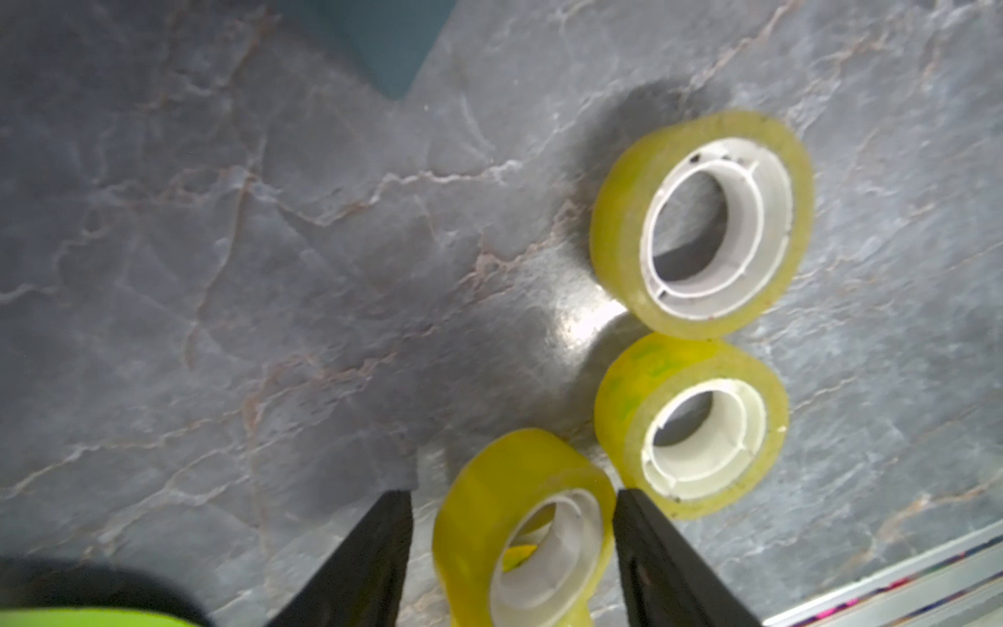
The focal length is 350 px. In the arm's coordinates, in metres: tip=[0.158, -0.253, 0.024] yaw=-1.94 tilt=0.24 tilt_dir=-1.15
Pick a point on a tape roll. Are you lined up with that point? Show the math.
Tape roll: pixel (516, 521)
Where the gripper would land: (506, 508)
Error right in the picture ≈ 0.000 m
Error up in the picture ≈ 0.010 m, after correcting for the viewing angle (in raw pixels, the point is below the landing spot)
Picture right, in the arm's axes = (cos(yaw), sin(yaw)) = (cos(-1.94), sin(-1.94)) = (-0.361, -0.933)
Picture up, in the arm's axes = (-sin(yaw), cos(yaw)) = (0.933, -0.361)
Move = error right * picture right + error up * picture up = 0.000 * (-0.361, -0.933) + 0.010 * (0.933, -0.361) = (0.009, -0.004) m
Target = tip + move = (0.158, -0.253) + (0.009, -0.004) = (0.167, -0.257) m
Distance to move = sqrt(0.009^2 + (-0.004)^2) = 0.010 m
Lined up (within 0.02 m)? 0.010 < 0.02, so yes
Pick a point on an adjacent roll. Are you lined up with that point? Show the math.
Adjacent roll: pixel (692, 422)
Where the gripper would land: (506, 508)
Error right in the picture ≈ 0.061 m
Error up in the picture ≈ 0.011 m
Picture right, in the arm's axes = (cos(yaw), sin(yaw)) = (cos(-1.94), sin(-1.94)) = (-0.361, -0.933)
Picture up, in the arm's axes = (-sin(yaw), cos(yaw)) = (0.933, -0.361)
Move = error right * picture right + error up * picture up = 0.061 * (-0.361, -0.933) + 0.011 * (0.933, -0.361) = (-0.012, -0.061) m
Target = tip + move = (0.158, -0.253) + (-0.012, -0.061) = (0.146, -0.314) m
Distance to move = sqrt((-0.012)^2 + (-0.061)^2) = 0.062 m
Lined up (within 0.02 m)? 0.062 >= 0.02, so no
